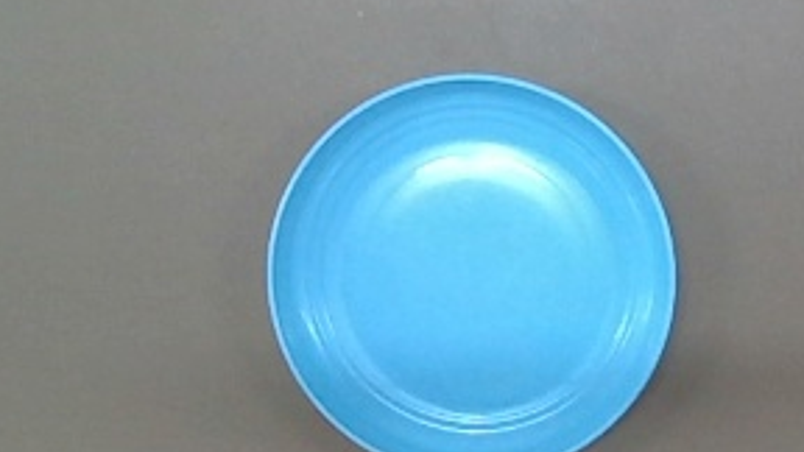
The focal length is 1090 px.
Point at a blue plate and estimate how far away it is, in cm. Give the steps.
Pixel: (475, 255)
Edges: (269, 277), (674, 277)
Span in pixels = 674 - 269 = 405 px
True span ~ 19.7 cm
Depth = focal length * true span / span in pixels = 1090 * 19.7 / 405 = 53.0 cm
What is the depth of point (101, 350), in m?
0.55
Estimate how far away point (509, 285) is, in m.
0.54
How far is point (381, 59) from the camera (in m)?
0.54
